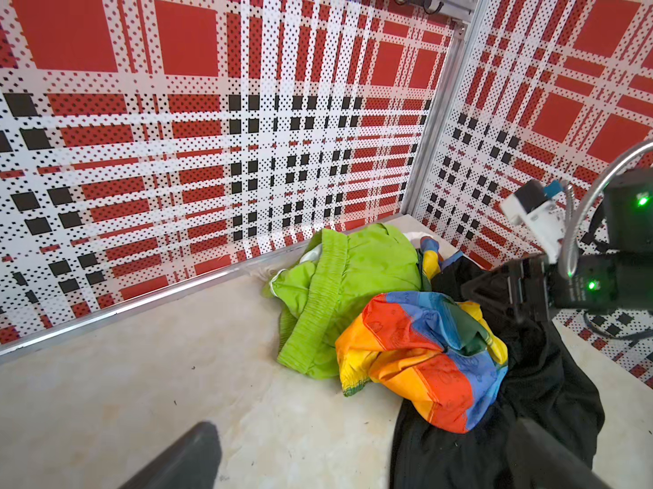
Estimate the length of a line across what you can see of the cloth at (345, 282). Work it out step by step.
True size ≈ 30.2 cm
Endpoints: (278, 354), (397, 229)
Size in pixels = √((397 - 278)² + (354 - 229)²) = 173 px
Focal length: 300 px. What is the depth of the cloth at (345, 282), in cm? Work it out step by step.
Depth = focal length × true size / size in pixels = 300 × 30.2 / 173 = 52.4 cm
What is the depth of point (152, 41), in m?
0.350
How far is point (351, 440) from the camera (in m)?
0.399
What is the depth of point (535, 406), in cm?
43.8
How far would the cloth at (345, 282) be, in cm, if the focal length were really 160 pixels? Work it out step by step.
Depth = focal length × true size / size in pixels = 160 × 30.2 / 173 = 27.9 cm
